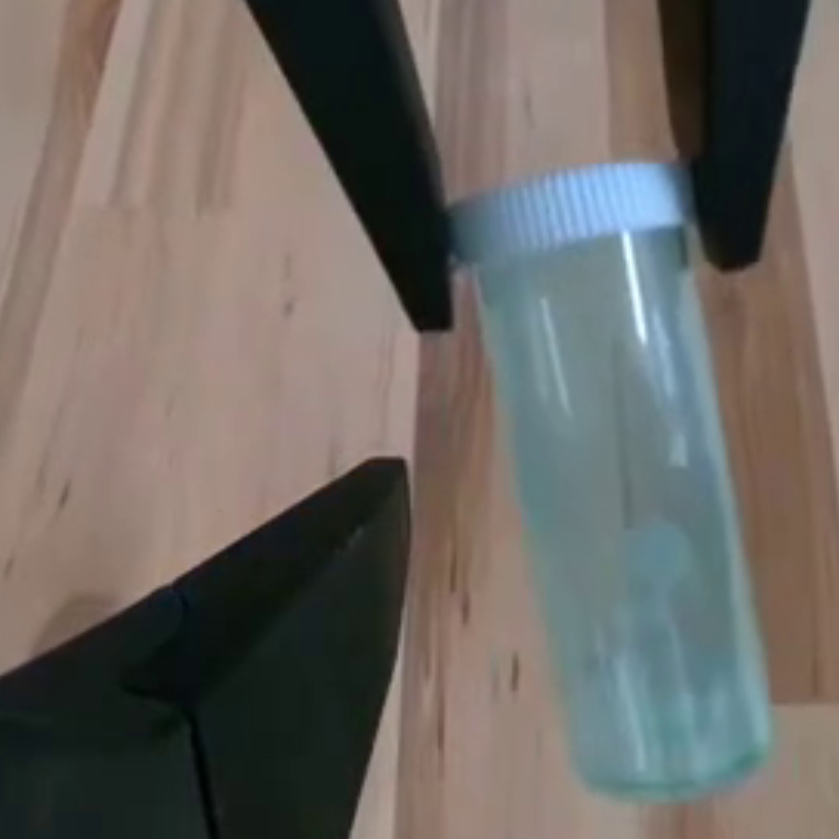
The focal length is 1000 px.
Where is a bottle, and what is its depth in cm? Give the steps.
Pixel: (578, 235)
Opposite edges: (565, 174), (665, 799)
Size in the image = sqrt((665 - 565)^2 + (799 - 174)^2) = 633 px
Actual size: about 6.2 cm
Depth = focal length * actual size / size in the image = 1000 * 6.2 / 633 = 9.8 cm
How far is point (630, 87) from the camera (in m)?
0.247
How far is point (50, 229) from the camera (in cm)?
23.1
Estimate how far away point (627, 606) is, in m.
0.098
